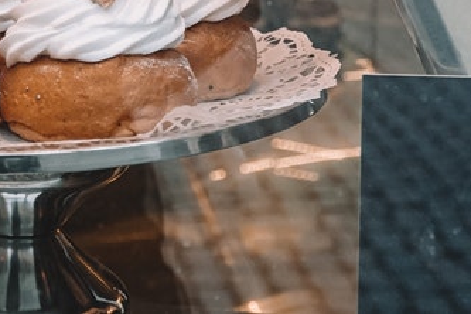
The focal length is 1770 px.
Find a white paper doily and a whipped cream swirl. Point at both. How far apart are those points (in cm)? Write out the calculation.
White paper doily: pixel (262, 101), depth ≈ 84.2 cm
Whipped cream swirl: pixel (94, 26), depth ≈ 82.1 cm
Gap across the image ≈ 8.8 cm
Depth gap = 84.2 − 82.1 = 2.1 cm
Straight-line distance = √(gap across the image² + depth gap²) = √(8.8² + 2.1²) = 9.0 cm
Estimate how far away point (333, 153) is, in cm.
97.7
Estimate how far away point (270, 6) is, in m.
1.035
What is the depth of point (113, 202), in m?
1.035
